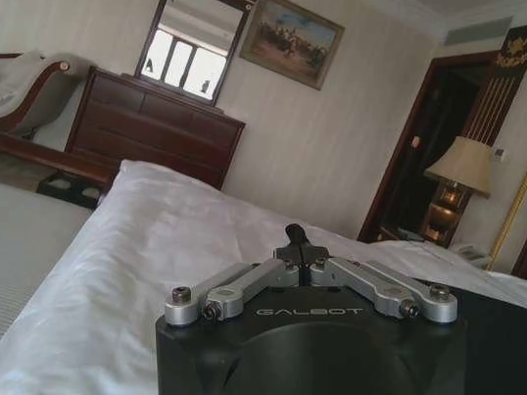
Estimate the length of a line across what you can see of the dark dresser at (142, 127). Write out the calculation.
Physical size ≈ 114.7 cm
Edge pixels: (79, 107), (232, 156)
Size in the image = sqrt((232 - 79)^2 + (156 - 107)^2) = 161 px
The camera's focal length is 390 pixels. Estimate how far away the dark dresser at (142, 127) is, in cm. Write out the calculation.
Distance from the camera = focal length * physical size / size in the image = 390 * 114.7 / 161 = 277.8 cm
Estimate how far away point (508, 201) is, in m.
2.435
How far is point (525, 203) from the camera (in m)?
2.327
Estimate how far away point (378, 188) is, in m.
3.898
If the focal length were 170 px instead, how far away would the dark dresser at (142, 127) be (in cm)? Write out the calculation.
Distance from the camera = focal length * physical size / size in the image = 170 * 114.7 / 161 = 121.1 cm
